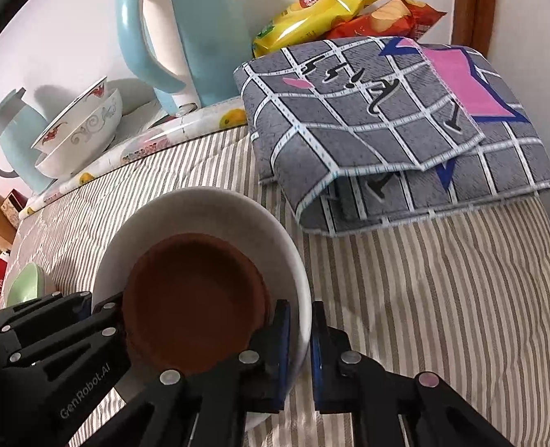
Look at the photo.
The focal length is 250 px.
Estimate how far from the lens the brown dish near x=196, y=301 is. Roughly 0.123 m.
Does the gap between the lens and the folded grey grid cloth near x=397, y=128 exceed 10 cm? Yes.
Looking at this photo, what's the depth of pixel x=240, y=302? Roughly 0.117 m.
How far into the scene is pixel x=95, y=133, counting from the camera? Roughly 0.290 m.
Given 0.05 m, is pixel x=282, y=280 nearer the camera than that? No.
